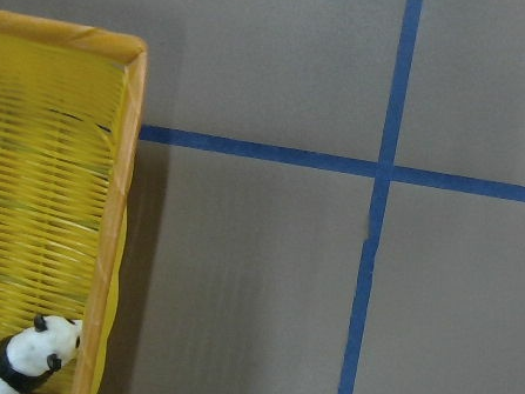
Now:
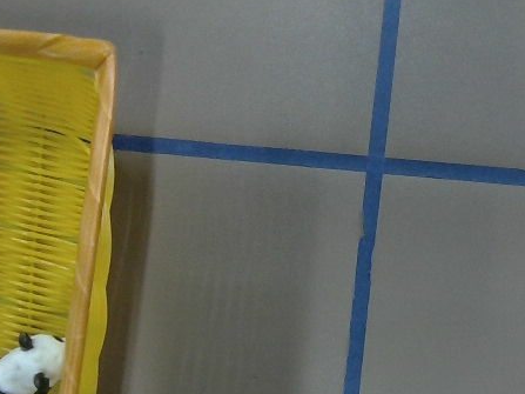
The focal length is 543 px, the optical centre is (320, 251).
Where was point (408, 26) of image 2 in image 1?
[424, 40]
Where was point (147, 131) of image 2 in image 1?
[164, 122]
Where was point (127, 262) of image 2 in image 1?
[137, 249]
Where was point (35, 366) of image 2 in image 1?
[49, 347]
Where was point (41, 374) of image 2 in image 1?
[54, 355]
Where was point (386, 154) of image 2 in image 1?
[395, 162]
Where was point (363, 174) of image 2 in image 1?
[372, 180]
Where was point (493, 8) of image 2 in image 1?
[506, 30]
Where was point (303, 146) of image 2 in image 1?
[316, 148]
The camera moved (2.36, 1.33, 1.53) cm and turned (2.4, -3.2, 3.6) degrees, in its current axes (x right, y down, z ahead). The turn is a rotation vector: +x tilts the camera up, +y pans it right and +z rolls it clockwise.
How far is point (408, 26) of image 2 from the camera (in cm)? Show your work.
In image 1: (424, 40)
Lens distortion: small
Corrected for the turn = (424, 40) rotated by (-2.4, 3.2, -3.6) degrees = (441, 57)
Parallax in x = 441 - 408 = 33 px
Pixels from centre = 441 - 320 = 121 px
Depth = (focal length * move right - pixels from centre * move ahead) / parallax = (543 * 2.36 - 121 * 1.53) / 33 = (1281.48 - 185.13) / 33 = 1096.35 / 33 = 33.2 cm
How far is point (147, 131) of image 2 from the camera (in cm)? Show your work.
In image 1: (164, 122)
Lens distortion: small
Corrected for the turn = (164, 122) rotated by (-2.4, 3.2, -3.6) degrees = (191, 156)
Parallax in x = 191 - 147 = 44 px
Pixels from centre = 191 - 320 = -129 px
Depth = (focal length * move right - pixels from centre * move ahead) / parallax = (543 * 2.36 - (-129) * 1.53) / 44 = (1281.48 - (-197.37)) / 44 = 1478.85 / 44 = 33.6 cm
